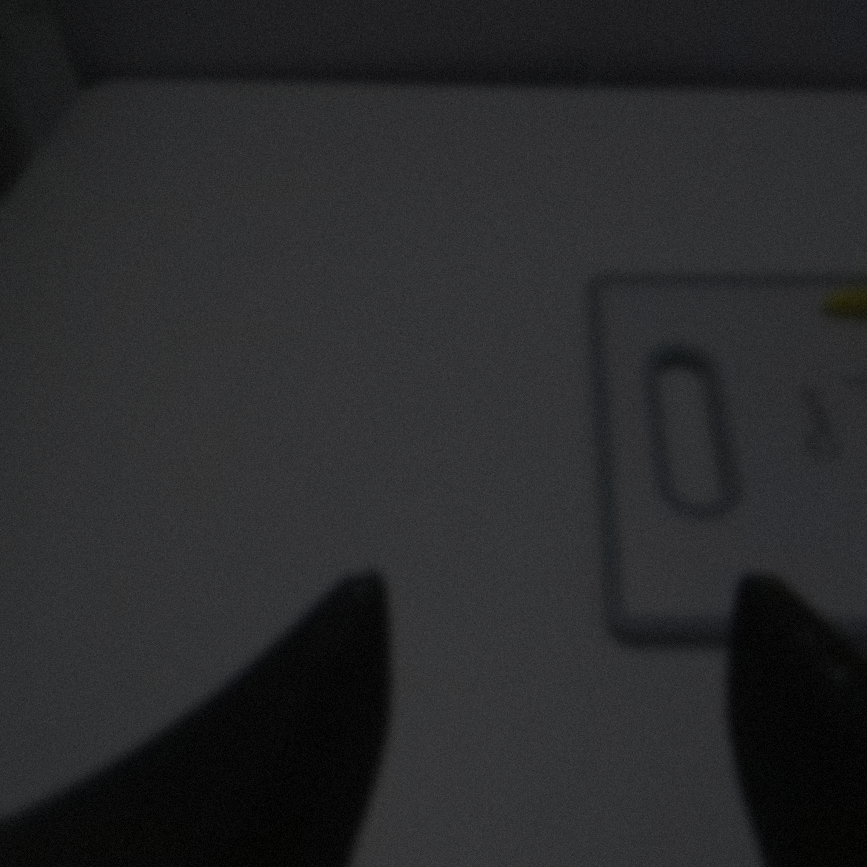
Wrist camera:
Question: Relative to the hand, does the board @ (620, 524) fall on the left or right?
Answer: right

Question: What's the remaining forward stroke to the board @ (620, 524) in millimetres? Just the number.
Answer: 258

